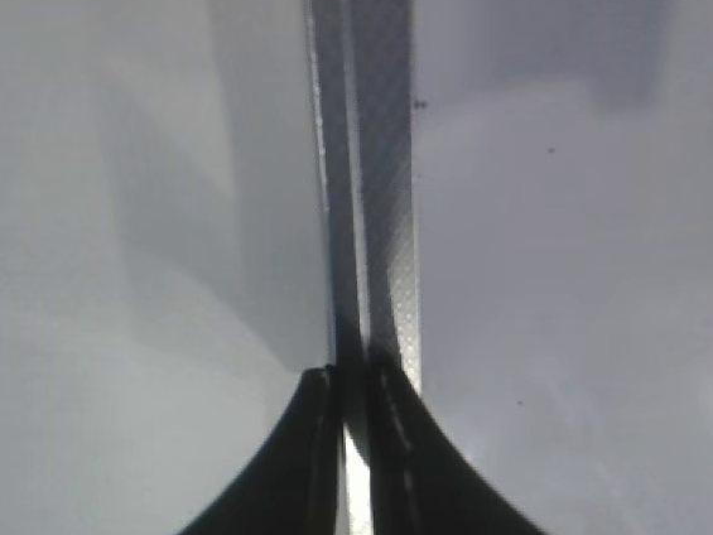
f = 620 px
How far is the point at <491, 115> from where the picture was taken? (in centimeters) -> 14.0 centimeters.
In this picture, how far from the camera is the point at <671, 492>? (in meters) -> 0.191 meters.
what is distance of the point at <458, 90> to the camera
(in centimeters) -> 13.6 centimeters.
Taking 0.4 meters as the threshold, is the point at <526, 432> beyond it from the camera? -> No.
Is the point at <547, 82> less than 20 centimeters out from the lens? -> Yes.
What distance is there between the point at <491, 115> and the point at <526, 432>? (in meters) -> 0.090 meters.
